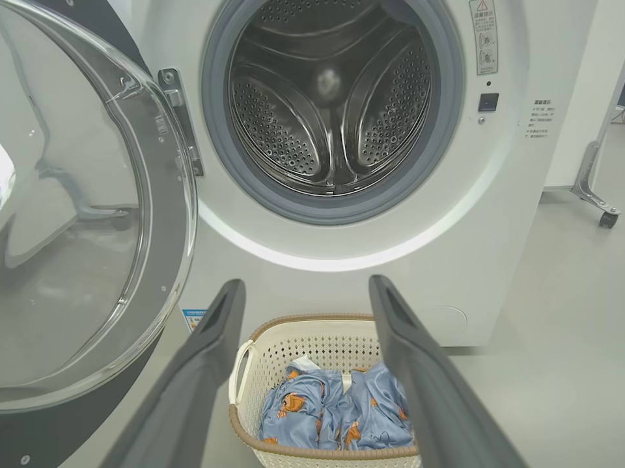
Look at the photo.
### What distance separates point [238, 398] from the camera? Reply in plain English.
The distance from the camera to point [238, 398] comes out to 44.0 cm.

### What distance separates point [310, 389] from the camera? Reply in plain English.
The distance from the camera to point [310, 389] comes out to 50.8 cm.

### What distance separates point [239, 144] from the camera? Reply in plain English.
The distance from the camera to point [239, 144] comes out to 47.3 cm.

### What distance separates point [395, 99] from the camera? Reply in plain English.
The distance from the camera to point [395, 99] comes out to 73.2 cm.

